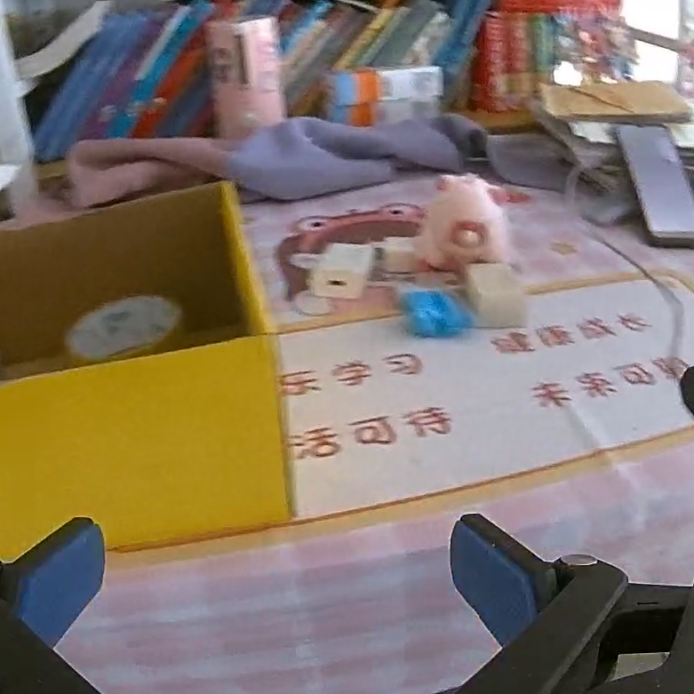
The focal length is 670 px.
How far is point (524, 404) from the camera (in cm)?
40.7
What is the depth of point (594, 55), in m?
0.775
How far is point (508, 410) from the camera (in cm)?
40.5
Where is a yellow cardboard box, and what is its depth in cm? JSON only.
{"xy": [166, 449], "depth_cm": 30.4}
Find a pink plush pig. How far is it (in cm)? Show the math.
Location: (462, 227)
Edges: (423, 222), (506, 222)
Size in the image = 506 - 423 = 83 px
Physical size ≈ 6.5 cm
Distance from the camera = focal length * physical size / size in the image = 670 * 6.5 / 83 = 52.5 cm
